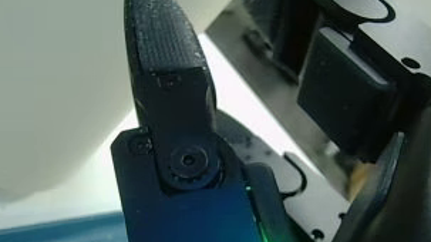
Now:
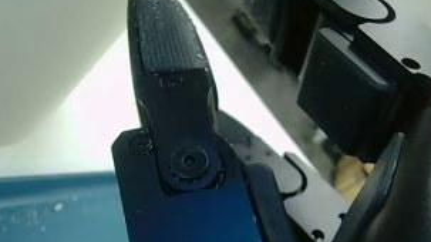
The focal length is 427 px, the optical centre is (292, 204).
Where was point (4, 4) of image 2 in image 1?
[47, 62]
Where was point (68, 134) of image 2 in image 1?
[100, 172]
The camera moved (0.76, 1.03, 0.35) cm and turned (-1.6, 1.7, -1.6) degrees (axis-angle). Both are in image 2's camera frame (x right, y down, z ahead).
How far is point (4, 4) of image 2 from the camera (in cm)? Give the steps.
Match in image 1: (47, 62)
Lens distortion: small
Corrected for the turn = (47, 62) rotated by (1.6, -1.7, 1.6) degrees = (32, 39)
Shift in y = 39 - 4 = 35 px
Pixels from centre = 39 - 204 = -165 px
Depth = (focal length × move down - pixels from centre × move ahead) / shift = (427 × 1.03 - (-165) × 0.35) / 35 = (439.81 - (-57.75)) / 35 = 497.56 / 35 = 14.2 cm
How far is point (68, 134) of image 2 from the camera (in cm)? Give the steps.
Match in image 1: (100, 172)
Lens distortion: small
Corrected for the turn = (100, 172) rotated by (1.6, -1.7, 1.6) degrees = (85, 154)
Shift in y = 154 - 134 = 20 px
Pixels from centre = 154 - 204 = -50 px
Depth = (focal length × move down - pixels from centre × move ahead) / shift = (427 × 1.03 - (-50) × 0.35) / 20 = (439.81 - (-17.5)) / 20 = 457.31 / 20 = 22.9 cm
